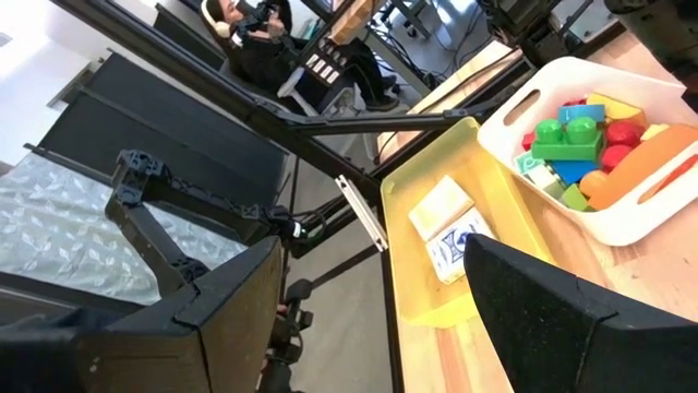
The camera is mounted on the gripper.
**Question:** What width must the gripper clear to close on the green block at pixel 573,145? Answer in cm.
**Answer:** Somewhere near 3.9 cm.

**Question:** Which of the orange block at pixel 658,149 or the green block at pixel 573,145 is the shorter distance from the camera?
**Answer:** That's the orange block.

**Question:** nearer the camera? the red block at pixel 609,157 or the yellow tray
**Answer:** Going with the red block.

